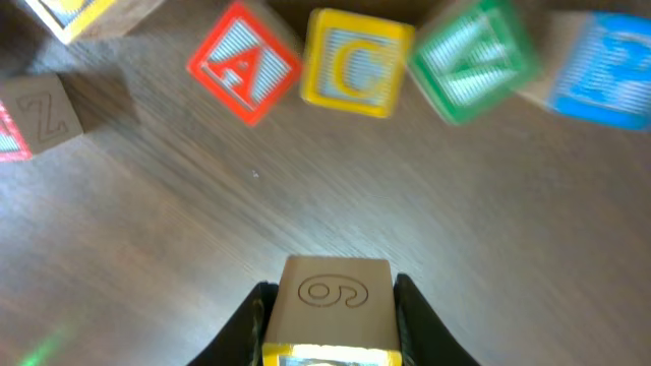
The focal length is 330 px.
Passing an item from the spot of the green-bordered cube located at [473, 62] to the spot of the small cube located at [39, 121], which image direction does it move: left or right?

Left

If the green-bordered cube located at [473, 62] were shoved to the right across the picture, would it head toward the middle or the edge?

The edge

If the robot must leave behind whichever item appears nearer the bottom of the photo, which of the green-bordered cube located at [473, 62] or the small cube located at [39, 121] does it take?

The green-bordered cube

